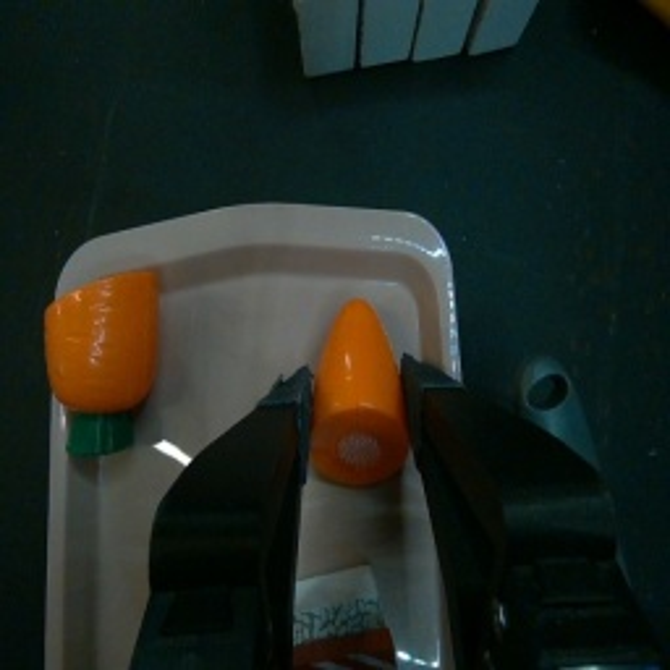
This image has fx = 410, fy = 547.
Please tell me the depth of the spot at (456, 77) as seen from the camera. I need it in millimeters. 165mm, roughly.
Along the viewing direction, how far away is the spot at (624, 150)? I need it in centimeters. Its depth is about 16.1cm.
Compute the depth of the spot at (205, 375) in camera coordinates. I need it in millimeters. The spot at (205, 375) sits about 152mm away.
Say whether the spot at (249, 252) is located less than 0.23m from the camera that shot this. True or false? true
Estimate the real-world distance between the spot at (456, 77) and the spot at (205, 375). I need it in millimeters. I'd say 133mm.
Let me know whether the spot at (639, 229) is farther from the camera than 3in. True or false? true
